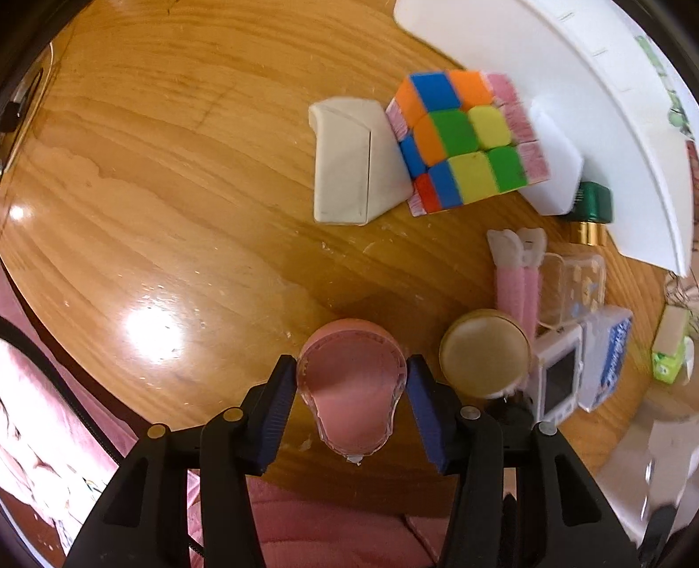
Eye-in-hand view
(1) Give the depth of the beige block at [349, 160] relative to the camera. Reply in plain English.
Solution: Its depth is about 11.8 centimetres.
(2) Depth reading at the pink round case at [351, 394]? Reply in plain English.
Solution: Close to 11.4 centimetres.
(3) Depth-wise, how much farther is the spot at [437, 482] than the spot at [484, 393]? Reply in plain English.
Solution: The spot at [437, 482] is 5.4 centimetres farther back.
(4) How much greater is the camera distance to the spot at [298, 341] than to the spot at [508, 428]? Reply in plain English.
Solution: I'd say 8.4 centimetres.
(5) camera to the spot at [211, 362] distance pls
Reply in plain English.
Solution: Maybe 14.9 centimetres.
